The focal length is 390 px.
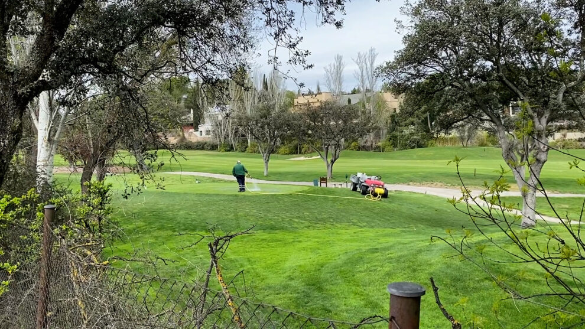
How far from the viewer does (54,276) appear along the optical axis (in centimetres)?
311

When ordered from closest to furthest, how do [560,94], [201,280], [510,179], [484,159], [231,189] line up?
[201,280] → [560,94] → [231,189] → [510,179] → [484,159]

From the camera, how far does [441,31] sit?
11.0m

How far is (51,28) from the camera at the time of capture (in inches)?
182

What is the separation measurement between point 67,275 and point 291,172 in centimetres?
2752

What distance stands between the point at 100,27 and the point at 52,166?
6.65 meters

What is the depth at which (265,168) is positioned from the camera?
29.8 metres

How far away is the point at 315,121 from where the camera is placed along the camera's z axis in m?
27.2

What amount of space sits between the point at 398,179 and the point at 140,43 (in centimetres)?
2328

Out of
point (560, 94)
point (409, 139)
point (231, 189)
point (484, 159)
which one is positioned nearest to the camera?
point (560, 94)

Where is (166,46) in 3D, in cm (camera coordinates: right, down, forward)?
(-281, -264, 862)

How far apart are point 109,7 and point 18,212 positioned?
2817 millimetres

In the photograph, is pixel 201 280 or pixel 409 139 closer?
pixel 201 280

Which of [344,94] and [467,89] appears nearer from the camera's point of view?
[467,89]

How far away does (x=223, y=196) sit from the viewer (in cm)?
1653

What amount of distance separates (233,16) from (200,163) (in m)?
32.0

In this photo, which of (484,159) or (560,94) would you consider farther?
(484,159)

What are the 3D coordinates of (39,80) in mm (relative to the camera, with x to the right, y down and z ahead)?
(-2994, -992, 4559)

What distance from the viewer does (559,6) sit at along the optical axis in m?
10.5

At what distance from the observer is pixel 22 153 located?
9.14 m

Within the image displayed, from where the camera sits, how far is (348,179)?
1075 inches

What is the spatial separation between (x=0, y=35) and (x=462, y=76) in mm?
11349

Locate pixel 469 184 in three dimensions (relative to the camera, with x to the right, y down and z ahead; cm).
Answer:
(1102, 125, 2400)
